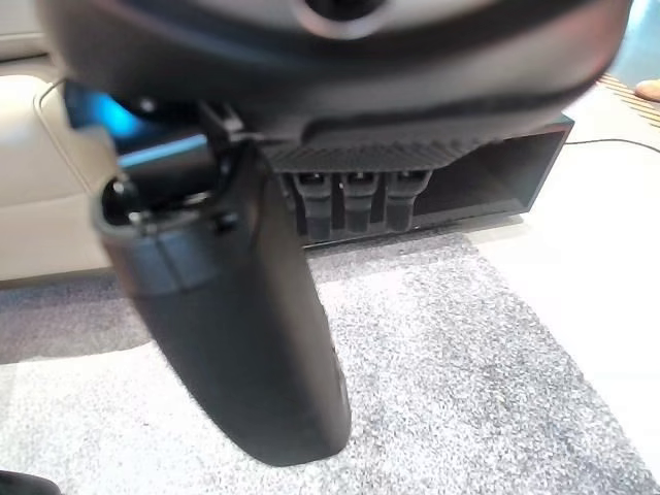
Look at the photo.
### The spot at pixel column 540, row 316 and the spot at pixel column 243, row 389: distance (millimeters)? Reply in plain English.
Straight-line distance, the spot at pixel column 540, row 316 to the spot at pixel column 243, row 389: 557 millimeters.

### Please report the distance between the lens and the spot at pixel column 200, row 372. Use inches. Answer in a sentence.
The z-distance from the camera to the spot at pixel column 200, row 372 is 2.7 inches.

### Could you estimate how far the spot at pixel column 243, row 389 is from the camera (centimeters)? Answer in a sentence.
From the lens, the spot at pixel column 243, row 389 is about 7.2 centimeters away.

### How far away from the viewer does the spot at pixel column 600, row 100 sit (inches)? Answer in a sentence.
The spot at pixel column 600, row 100 lies at roughly 40.2 inches from the camera.

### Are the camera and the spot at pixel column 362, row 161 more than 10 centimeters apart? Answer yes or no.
no

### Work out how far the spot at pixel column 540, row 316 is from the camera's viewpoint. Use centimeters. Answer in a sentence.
Looking through the camera, the spot at pixel column 540, row 316 is about 49.4 centimeters away.

